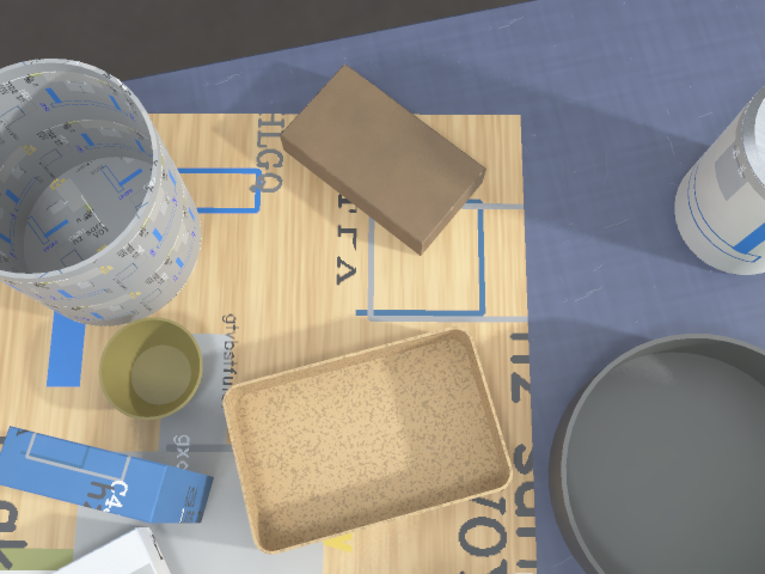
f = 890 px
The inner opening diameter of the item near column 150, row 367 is 5 cm.
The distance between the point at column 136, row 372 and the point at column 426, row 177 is 19 cm.
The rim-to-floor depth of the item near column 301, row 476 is 3 cm.
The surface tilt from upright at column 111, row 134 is 1 deg.
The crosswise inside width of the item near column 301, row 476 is 8 cm.
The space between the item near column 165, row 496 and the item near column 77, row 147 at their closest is 6 cm.
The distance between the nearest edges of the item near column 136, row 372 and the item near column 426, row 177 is 12 cm.
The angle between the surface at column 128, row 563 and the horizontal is 0 deg.
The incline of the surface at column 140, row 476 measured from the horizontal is 0 deg.
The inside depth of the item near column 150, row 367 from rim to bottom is 2 cm.
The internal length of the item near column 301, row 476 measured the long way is 13 cm.
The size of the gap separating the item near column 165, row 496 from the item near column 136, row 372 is 2 cm.
